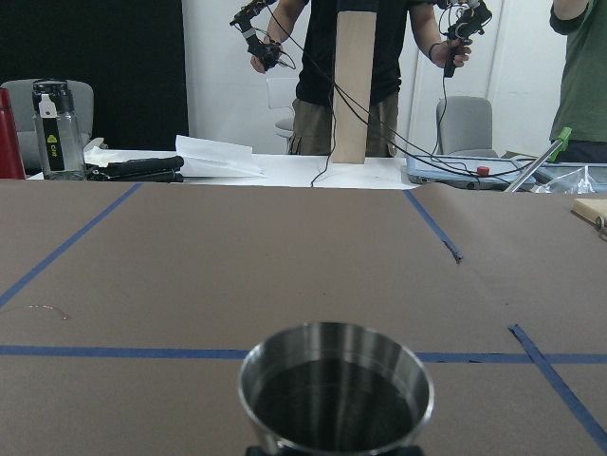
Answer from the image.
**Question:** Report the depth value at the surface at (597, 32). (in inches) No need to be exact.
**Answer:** approx. 53 inches

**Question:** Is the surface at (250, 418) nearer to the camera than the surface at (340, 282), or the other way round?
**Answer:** the surface at (250, 418)

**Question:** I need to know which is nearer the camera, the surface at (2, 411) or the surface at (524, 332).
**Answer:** the surface at (2, 411)

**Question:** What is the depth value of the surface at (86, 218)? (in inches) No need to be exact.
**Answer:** approx. 21 inches

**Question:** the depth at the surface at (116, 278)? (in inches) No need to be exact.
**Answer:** approx. 16 inches

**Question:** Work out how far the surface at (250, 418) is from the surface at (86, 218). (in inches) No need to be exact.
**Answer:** approx. 19 inches

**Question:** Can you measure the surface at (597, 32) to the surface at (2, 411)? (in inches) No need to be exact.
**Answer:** approx. 66 inches

